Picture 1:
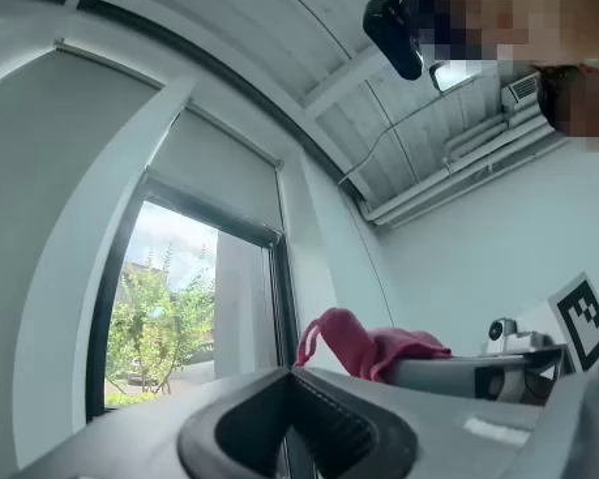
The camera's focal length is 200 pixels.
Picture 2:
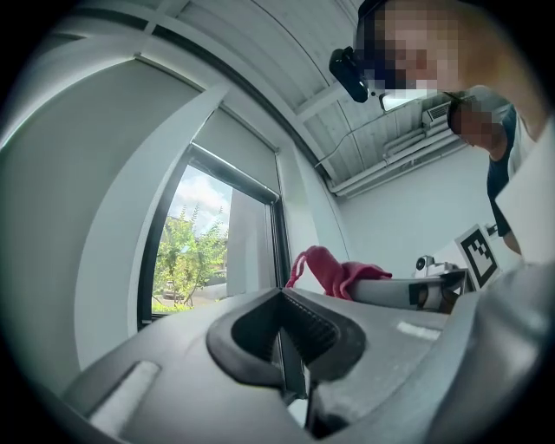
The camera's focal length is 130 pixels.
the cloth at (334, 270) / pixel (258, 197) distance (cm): 91.3
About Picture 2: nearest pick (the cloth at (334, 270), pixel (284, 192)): cloth at (334, 270)
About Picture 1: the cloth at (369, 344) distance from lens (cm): 12.4
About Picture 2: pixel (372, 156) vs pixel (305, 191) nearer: pixel (305, 191)
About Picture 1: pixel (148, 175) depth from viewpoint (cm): 63.4
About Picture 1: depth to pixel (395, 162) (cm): 201.1
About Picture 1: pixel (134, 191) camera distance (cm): 57.3
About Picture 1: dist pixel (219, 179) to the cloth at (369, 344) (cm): 99.6
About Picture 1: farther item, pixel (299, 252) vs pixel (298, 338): pixel (299, 252)
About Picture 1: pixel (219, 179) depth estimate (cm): 93.1
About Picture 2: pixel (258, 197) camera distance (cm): 98.1
